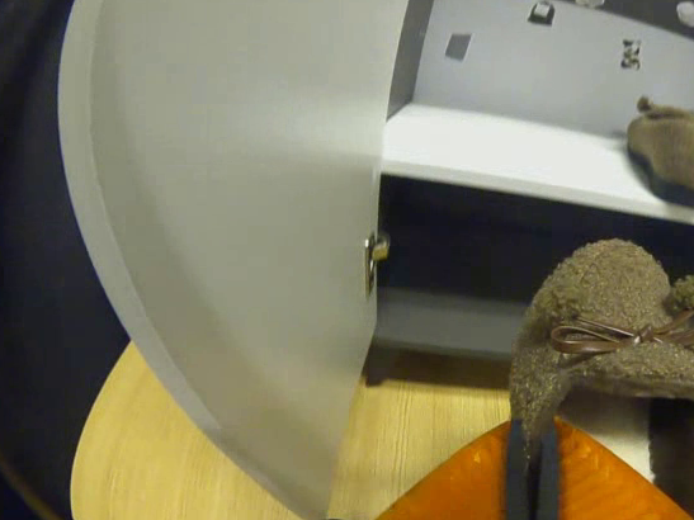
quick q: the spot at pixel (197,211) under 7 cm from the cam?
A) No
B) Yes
A
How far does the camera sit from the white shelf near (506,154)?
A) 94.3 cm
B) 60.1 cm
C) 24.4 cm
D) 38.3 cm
D
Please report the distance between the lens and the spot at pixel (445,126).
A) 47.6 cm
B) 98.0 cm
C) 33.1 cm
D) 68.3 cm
A
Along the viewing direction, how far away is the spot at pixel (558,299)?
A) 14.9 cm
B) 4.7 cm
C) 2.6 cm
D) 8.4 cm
A
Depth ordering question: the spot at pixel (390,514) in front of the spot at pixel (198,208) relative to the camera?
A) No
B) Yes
B
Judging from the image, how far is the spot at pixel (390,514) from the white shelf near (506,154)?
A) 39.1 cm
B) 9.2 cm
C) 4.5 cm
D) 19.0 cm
A
